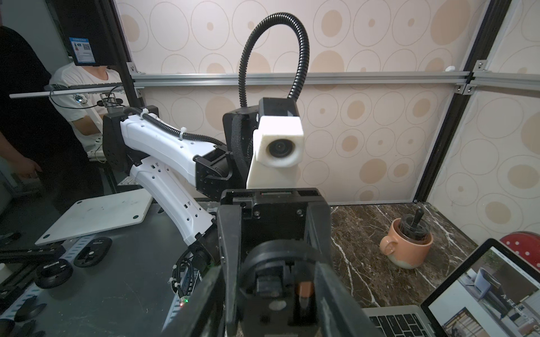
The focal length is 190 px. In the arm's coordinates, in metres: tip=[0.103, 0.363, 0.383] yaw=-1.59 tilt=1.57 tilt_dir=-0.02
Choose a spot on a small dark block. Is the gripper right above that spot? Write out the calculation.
Small dark block: pixel (267, 284)
Spot straight below the gripper: (269, 287)
Offset right in the picture ~ -0.001 m
Offset up in the picture ~ 0.001 m
Picture right, in the arm's axes = (cos(yaw), sin(yaw)) = (cos(-1.59), sin(-1.59)) = (-0.019, -1.000)
Picture up, in the arm's axes = (-sin(yaw), cos(yaw)) = (1.000, -0.019)
Move = offset right * picture right + offset up * picture up = -0.001 * (-0.019, -1.000) + 0.001 * (1.000, -0.019) = (0.001, 0.001) m
New position = tip + move = (0.103, 0.363) + (0.001, 0.001) = (0.104, 0.364) m
Length of the move = sqrt(0.001**2 + 0.001**2) = 0.001 m
Lined up (within 0.02 m)? 0.001 < 0.02, so yes
